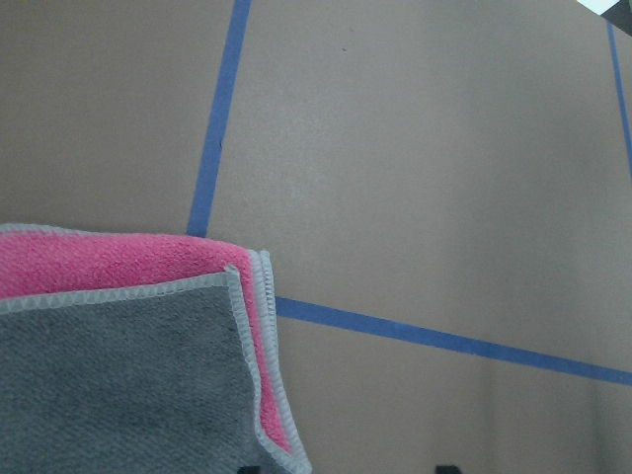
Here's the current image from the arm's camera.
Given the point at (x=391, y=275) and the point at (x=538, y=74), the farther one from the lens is the point at (x=538, y=74).
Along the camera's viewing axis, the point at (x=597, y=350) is 35.5 cm out.
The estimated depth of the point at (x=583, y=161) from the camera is 42.0 cm.
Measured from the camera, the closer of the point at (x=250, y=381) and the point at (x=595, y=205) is the point at (x=250, y=381).
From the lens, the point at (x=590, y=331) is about 35.6 cm away.
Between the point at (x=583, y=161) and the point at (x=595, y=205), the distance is 4.3 cm.
